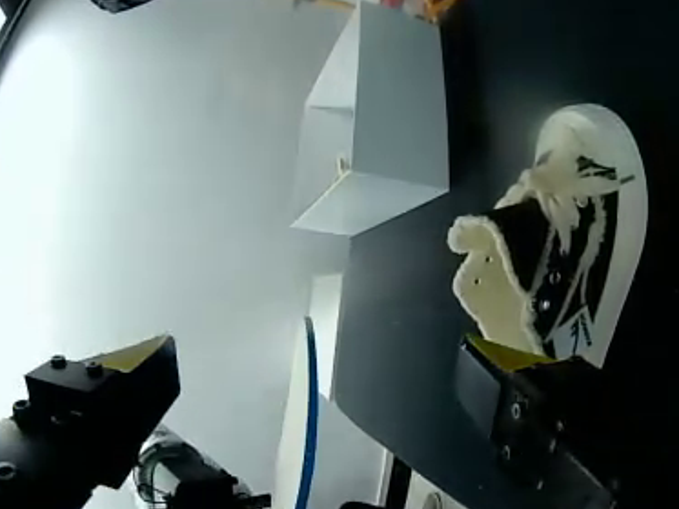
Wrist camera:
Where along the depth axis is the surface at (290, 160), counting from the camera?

~172.0 centimeters.

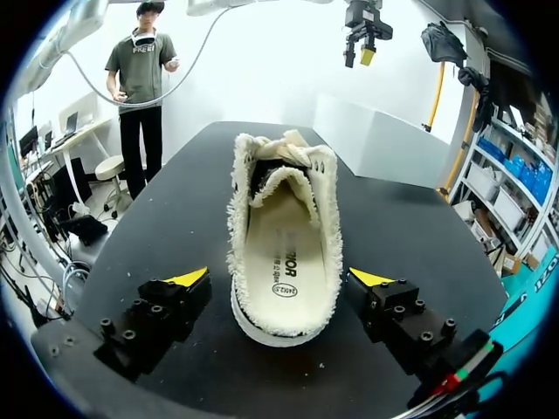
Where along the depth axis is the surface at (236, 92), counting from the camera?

~125.5 centimeters.

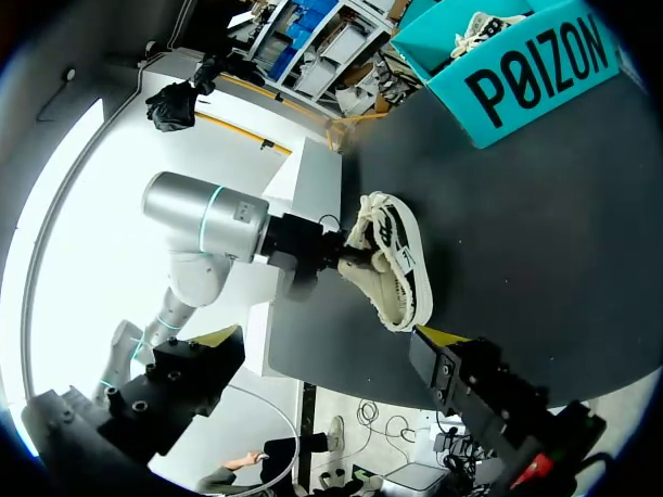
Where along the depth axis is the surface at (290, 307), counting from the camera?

~69.6 centimeters.

